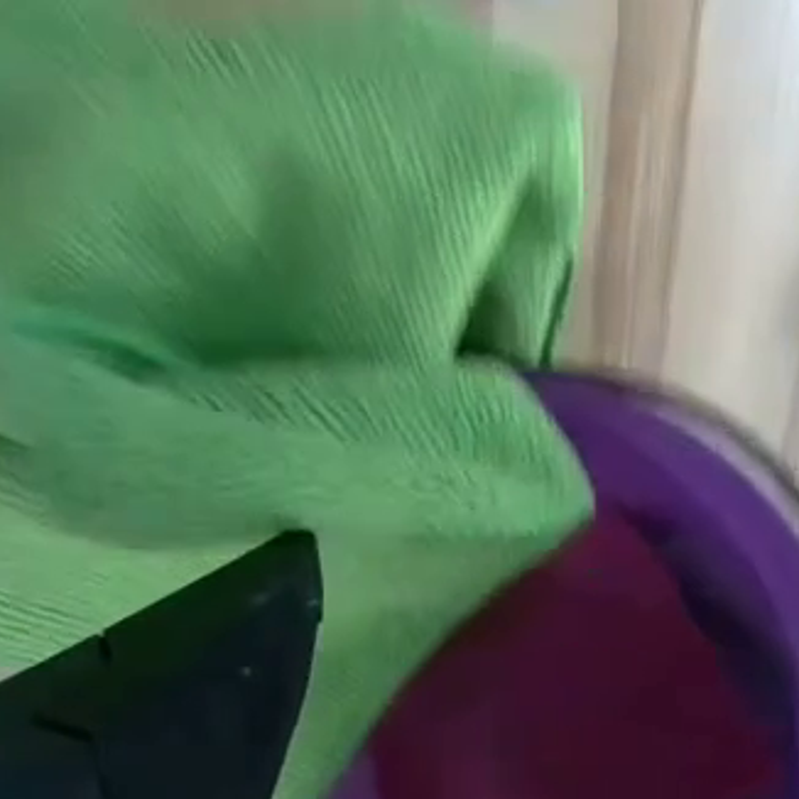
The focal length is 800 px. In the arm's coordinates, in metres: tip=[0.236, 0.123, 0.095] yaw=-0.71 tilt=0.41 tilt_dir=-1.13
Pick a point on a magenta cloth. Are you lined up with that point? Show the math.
Magenta cloth: at (569, 699)
Where the gripper would land: (512, 464)
Offset right in the picture ≈ 0.015 m
Offset up in the picture ≈ -0.065 m
Picture right, in the arm's axes = (cos(yaw), sin(yaw)) = (cos(-0.71), sin(-0.71)) = (0.758, -0.652)
Picture up, in the arm's axes = (-sin(yaw), cos(yaw)) = (0.652, 0.758)
Move = offset right × picture right + offset up × picture up = 0.015 × (0.758, -0.652) + (-0.065) × (0.652, 0.758) = (-0.031, -0.059) m
Target = tip + move = (0.236, 0.123) + (-0.031, -0.059) = (0.205, 0.064) m
Distance to move = √((-0.031)² + (-0.059)²) = 0.067 m
Lined up (within 0.02 m)? 0.067 ≥ 0.02, so no
